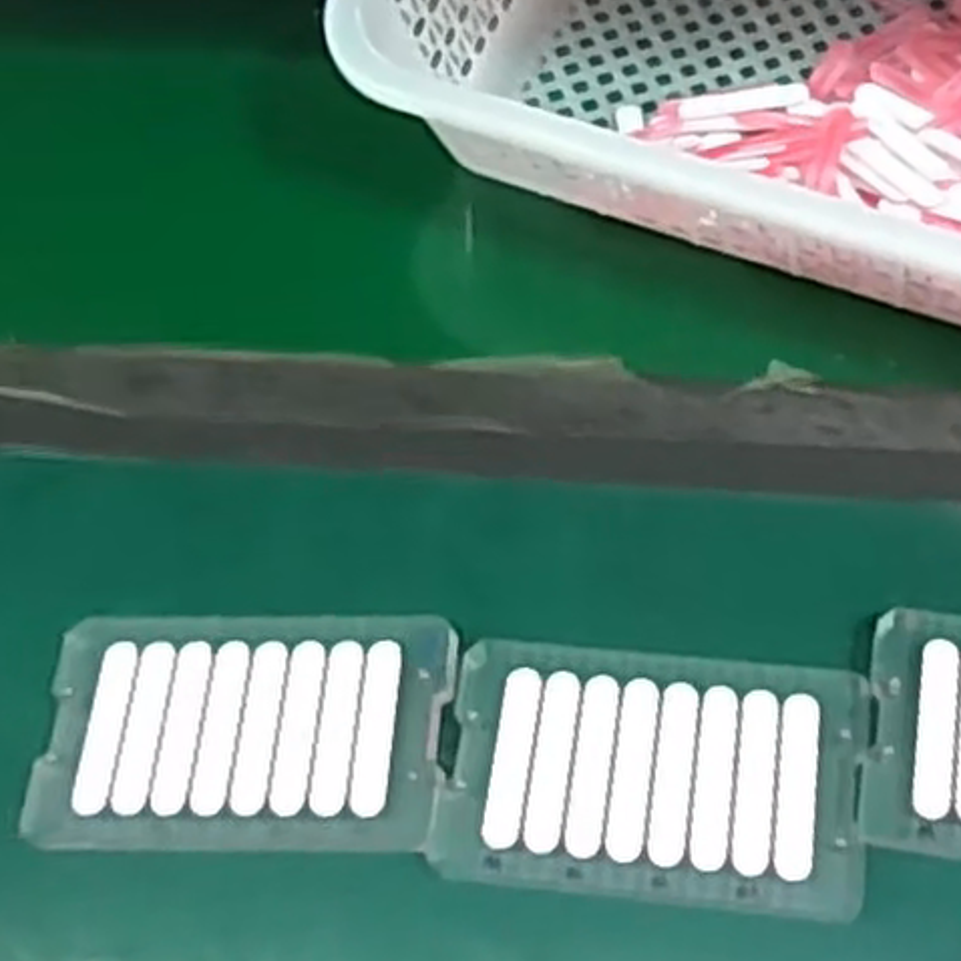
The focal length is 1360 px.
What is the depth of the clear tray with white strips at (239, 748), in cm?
41.2
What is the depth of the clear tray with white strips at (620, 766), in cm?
39.9
